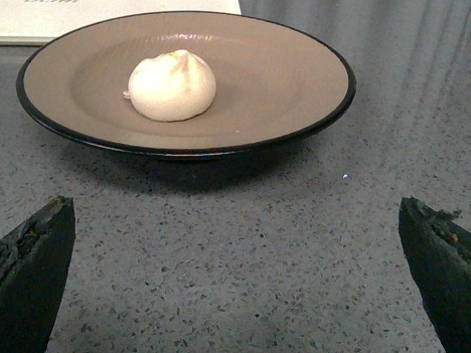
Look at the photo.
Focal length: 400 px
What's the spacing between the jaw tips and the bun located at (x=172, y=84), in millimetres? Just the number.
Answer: 155
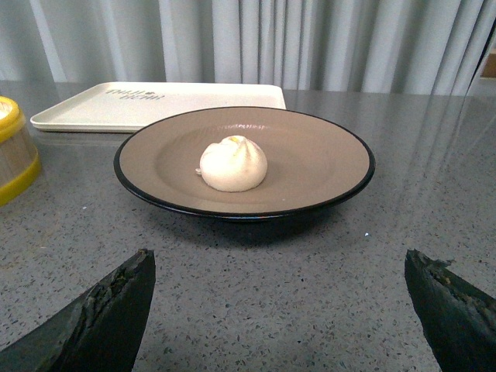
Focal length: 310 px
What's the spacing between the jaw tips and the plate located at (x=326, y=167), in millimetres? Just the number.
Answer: 198
